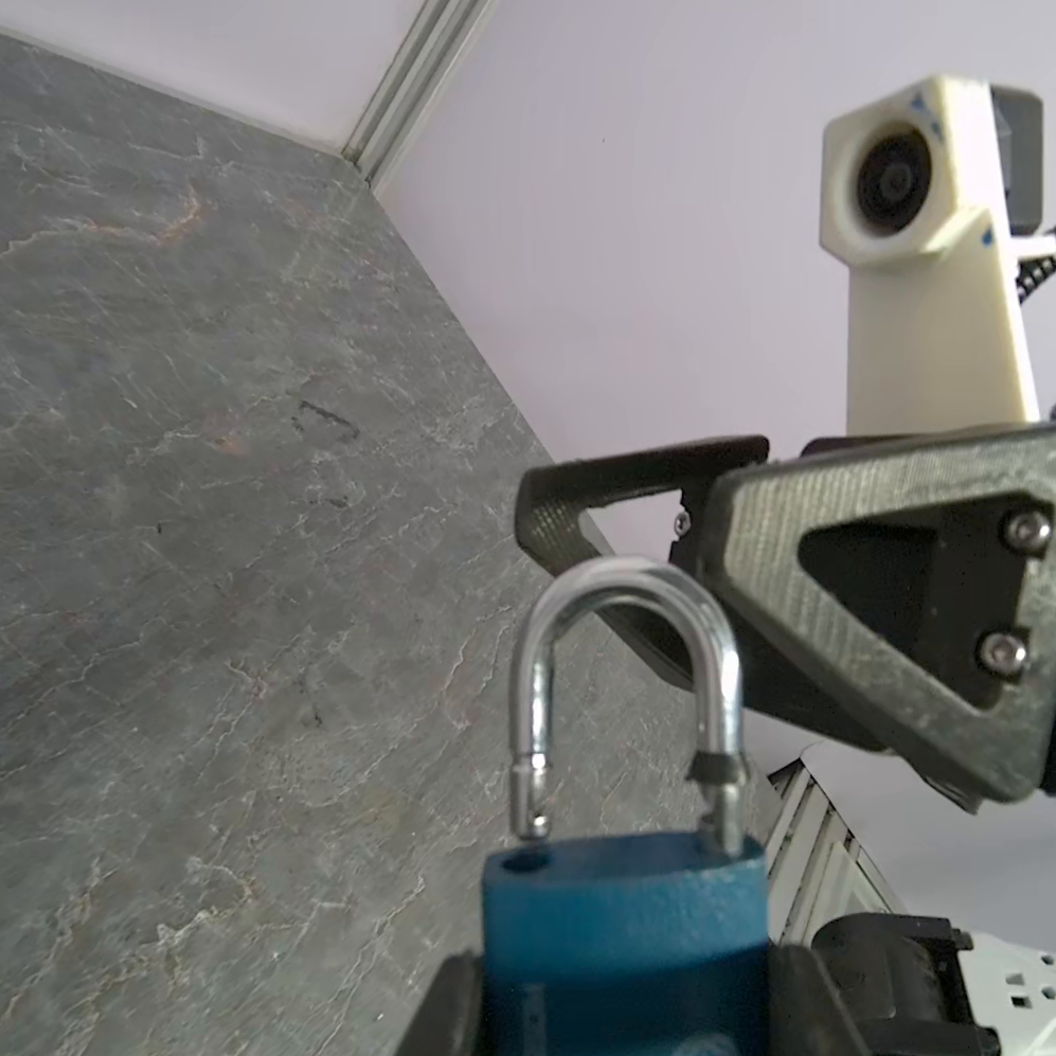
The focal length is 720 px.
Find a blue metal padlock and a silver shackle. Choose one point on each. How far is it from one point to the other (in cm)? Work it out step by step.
Blue metal padlock: pixel (623, 922), depth ≈ 8.2 cm
Silver shackle: pixel (658, 586), depth ≈ 9.2 cm
Gap across the image ≈ 3.6 cm
Depth gap = 9.2 − 8.2 = 1.0 cm
Total distance = √(gap across the image² + depth gap²) = √(3.6² + 1.0²) = 3.7 cm
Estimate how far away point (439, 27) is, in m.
0.663
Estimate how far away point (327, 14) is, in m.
0.610
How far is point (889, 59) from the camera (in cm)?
54.5
